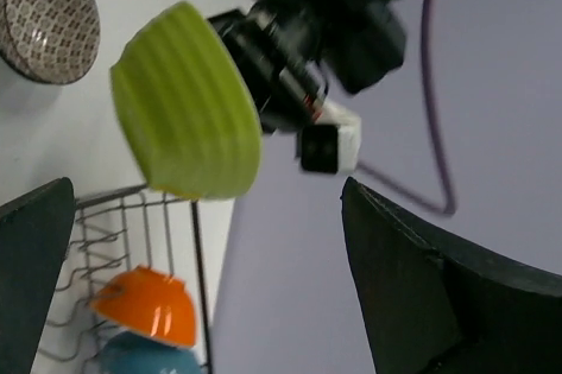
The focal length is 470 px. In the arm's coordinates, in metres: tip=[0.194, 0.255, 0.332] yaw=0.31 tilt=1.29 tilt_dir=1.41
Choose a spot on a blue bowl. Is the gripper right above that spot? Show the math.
Blue bowl: pixel (160, 371)
Spot straight below the gripper: left of the picture
Error right in the picture ≈ 0.238 m
Error up in the picture ≈ -0.161 m
Picture right, in the arm's axes = (cos(yaw), sin(yaw)) = (cos(0.31), sin(0.31)) = (0.952, 0.305)
Picture up, in the arm's axes = (-sin(yaw), cos(yaw)) = (-0.305, 0.952)
Move = error right * picture right + error up * picture up = 0.238 * (0.952, 0.305) + (-0.161) * (-0.305, 0.952) = (0.276, -0.081) m
Target = tip + move = (0.194, 0.255) + (0.276, -0.081) = (0.470, 0.174) m
Distance to move = sqrt(0.276^2 + (-0.081)^2) = 0.288 m
Lined up (within 0.02 m)? 0.288 >= 0.02, so no
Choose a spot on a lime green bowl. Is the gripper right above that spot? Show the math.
Lime green bowl: pixel (184, 107)
Spot straight below the gripper: left of the picture
Error right in the picture ≈ 0.041 m
Error up in the picture ≈ 0.039 m
Picture right, in the arm's axes = (cos(yaw), sin(yaw)) = (cos(0.31), sin(0.31)) = (0.952, 0.305)
Picture up, in the arm's axes = (-sin(yaw), cos(yaw)) = (-0.305, 0.952)
Move = error right * picture right + error up * picture up = 0.041 * (0.952, 0.305) + 0.039 * (-0.305, 0.952) = (0.027, 0.050) m
Target = tip + move = (0.194, 0.255) + (0.027, 0.050) = (0.221, 0.305) m
Distance to move = sqrt(0.027^2 + 0.050^2) = 0.057 m
Lined up (within 0.02 m)? 0.057 >= 0.02, so no
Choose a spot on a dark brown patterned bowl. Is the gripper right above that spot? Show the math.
Dark brown patterned bowl: pixel (42, 14)
Spot straight below the gripper: left of the picture
Error right in the picture ≈ 0.142 m
Error up in the picture ≈ 0.180 m
Picture right, in the arm's axes = (cos(yaw), sin(yaw)) = (cos(0.31), sin(0.31)) = (0.952, 0.305)
Picture up, in the arm's axes = (-sin(yaw), cos(yaw)) = (-0.305, 0.952)
Move = error right * picture right + error up * picture up = 0.142 * (0.952, 0.305) + 0.180 * (-0.305, 0.952) = (0.080, 0.215) m
Target = tip + move = (0.194, 0.255) + (0.080, 0.215) = (0.274, 0.470) m
Distance to move = sqrt(0.080^2 + 0.215^2) = 0.229 m
Lined up (within 0.02 m)? 0.229 >= 0.02, so no
